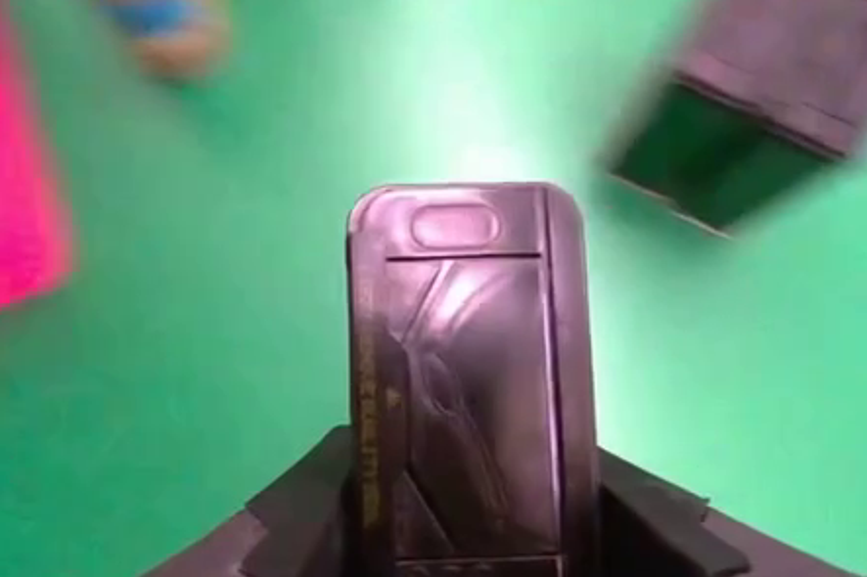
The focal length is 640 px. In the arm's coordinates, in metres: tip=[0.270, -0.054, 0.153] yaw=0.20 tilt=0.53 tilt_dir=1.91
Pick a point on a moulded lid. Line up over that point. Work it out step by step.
Moulded lid: at (474, 403)
Going straight down, the gripper lands at: (455, 454)
Error right in the image ≈ 0.002 m
Error up in the image ≈ 0.007 m
Image right, in the arm's axes = (cos(yaw), sin(yaw)) = (cos(0.20), sin(0.20)) = (0.980, 0.199)
Image up, in the arm's axes = (-sin(yaw), cos(yaw)) = (-0.199, 0.980)
Move = error right · image right + error up · image up = 0.002 · (0.980, 0.199) + 0.007 · (-0.199, 0.980) = (0.001, 0.007) m
New position = tip + move = (0.270, -0.054) + (0.001, 0.007) = (0.271, -0.047) m
Distance to move = √(0.001² + 0.007²) = 0.007 m
Lined up before moving (within 0.02 m)? 0.007 < 0.02, so yes
